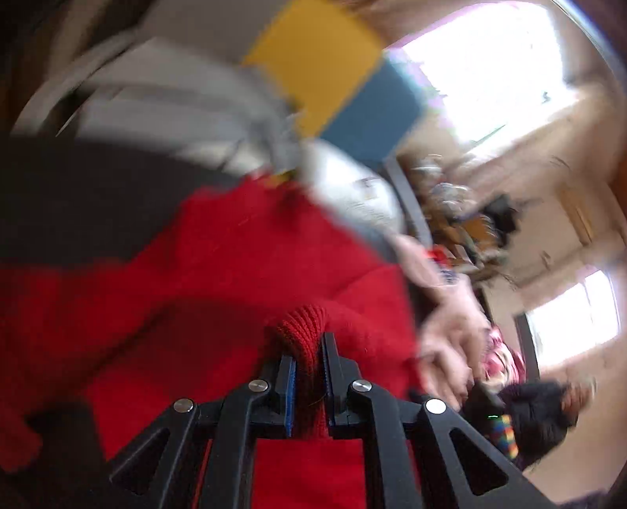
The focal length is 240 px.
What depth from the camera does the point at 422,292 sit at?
1.748 ft

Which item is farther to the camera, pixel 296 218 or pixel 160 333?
pixel 296 218

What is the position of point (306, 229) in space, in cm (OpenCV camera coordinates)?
(-1.1, -3.6, 35.0)

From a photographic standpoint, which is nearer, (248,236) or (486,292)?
(248,236)

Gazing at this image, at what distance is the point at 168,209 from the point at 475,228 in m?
2.543

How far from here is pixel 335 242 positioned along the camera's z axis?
0.385 m

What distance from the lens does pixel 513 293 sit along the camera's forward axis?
7.417 ft

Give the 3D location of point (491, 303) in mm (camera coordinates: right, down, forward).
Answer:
(2253, 571, 2411)

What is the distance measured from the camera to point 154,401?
13.2 cm

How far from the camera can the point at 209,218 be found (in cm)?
23.9

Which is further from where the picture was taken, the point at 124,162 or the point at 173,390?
the point at 124,162

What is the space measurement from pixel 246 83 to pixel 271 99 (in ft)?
0.309

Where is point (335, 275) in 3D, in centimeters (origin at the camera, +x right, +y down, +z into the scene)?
(3.2, 3.0, 34.9)

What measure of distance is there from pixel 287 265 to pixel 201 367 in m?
0.160

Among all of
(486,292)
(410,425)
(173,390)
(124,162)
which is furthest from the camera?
(486,292)

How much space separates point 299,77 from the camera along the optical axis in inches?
25.22

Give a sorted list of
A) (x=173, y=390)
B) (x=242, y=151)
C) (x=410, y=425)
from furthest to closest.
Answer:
(x=242, y=151) > (x=173, y=390) > (x=410, y=425)

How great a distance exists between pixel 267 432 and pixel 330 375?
0.033 metres

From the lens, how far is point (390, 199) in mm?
997

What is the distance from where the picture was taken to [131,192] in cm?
20.8

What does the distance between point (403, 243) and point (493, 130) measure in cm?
163.3

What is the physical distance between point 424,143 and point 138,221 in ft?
5.226

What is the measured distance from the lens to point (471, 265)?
5.915 ft
